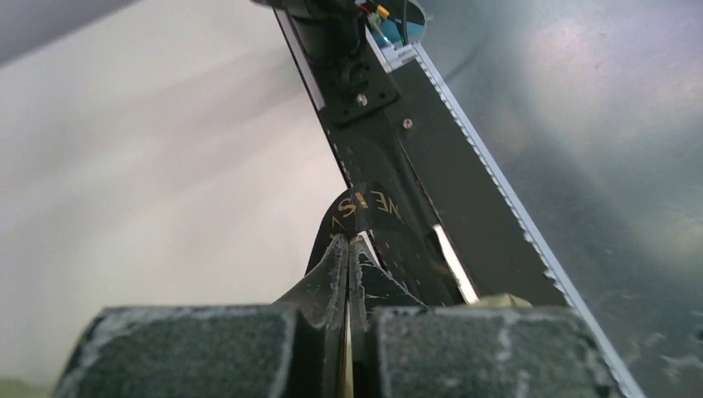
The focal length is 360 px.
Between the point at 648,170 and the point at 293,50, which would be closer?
the point at 648,170

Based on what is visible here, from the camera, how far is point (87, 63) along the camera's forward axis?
48.9 centimetres

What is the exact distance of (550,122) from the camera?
0.327m

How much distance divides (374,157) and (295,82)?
0.137 meters

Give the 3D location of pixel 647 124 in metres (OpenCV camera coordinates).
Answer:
(0.257, -0.066, 0.308)

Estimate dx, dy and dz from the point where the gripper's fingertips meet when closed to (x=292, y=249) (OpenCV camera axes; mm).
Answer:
(-56, 29, 185)

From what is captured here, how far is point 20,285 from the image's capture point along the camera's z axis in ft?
1.250

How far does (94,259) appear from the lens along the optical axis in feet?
1.229

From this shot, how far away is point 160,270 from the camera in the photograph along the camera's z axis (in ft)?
1.164

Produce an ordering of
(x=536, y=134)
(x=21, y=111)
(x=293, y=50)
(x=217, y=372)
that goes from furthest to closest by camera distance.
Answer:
(x=21, y=111), (x=293, y=50), (x=536, y=134), (x=217, y=372)

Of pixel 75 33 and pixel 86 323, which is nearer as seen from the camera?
pixel 86 323

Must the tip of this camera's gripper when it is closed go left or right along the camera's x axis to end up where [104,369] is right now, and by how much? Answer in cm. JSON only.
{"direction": "left", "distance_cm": 2.0}

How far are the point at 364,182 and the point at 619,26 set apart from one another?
29.4 centimetres

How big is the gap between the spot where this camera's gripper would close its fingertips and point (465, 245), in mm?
182

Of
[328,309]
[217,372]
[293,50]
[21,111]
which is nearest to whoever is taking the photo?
[217,372]

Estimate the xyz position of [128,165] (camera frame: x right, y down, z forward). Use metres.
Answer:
(-0.260, -0.040, 0.410)

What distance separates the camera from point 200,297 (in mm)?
337

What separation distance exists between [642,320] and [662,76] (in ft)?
0.722

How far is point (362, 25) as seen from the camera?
364 mm

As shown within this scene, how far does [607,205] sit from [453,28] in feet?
0.772

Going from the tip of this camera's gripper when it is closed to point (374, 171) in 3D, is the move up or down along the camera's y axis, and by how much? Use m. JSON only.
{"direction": "up", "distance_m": 0.046}

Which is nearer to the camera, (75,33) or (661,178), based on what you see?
(661,178)

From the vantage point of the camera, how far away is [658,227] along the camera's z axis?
0.278 meters

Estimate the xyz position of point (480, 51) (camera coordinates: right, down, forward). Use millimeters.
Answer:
(133, -155, 369)

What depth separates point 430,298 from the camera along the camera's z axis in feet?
0.874

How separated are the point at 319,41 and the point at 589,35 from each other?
0.267 meters

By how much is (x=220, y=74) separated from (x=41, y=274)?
11.69 inches
